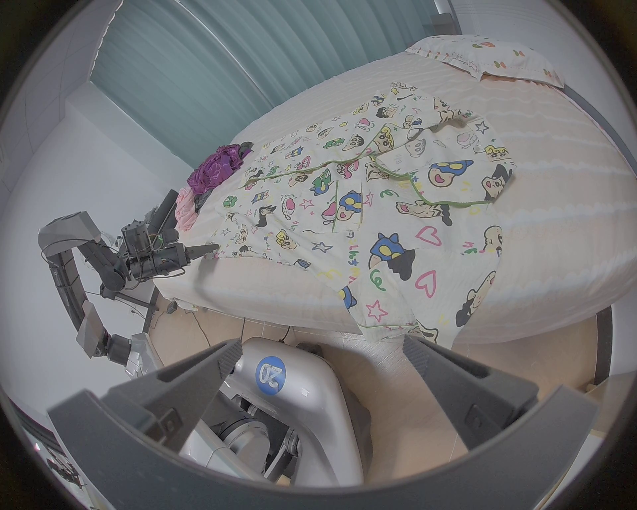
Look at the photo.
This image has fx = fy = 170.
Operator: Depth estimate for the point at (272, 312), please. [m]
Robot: 0.294 meters
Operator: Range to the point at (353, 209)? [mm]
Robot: 222 millimeters
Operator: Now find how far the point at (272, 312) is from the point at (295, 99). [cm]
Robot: 132.9 centimeters
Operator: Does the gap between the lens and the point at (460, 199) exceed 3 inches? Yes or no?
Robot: yes
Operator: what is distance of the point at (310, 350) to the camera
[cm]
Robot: 49.2 centimeters
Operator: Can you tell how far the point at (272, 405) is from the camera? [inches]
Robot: 12.3 inches
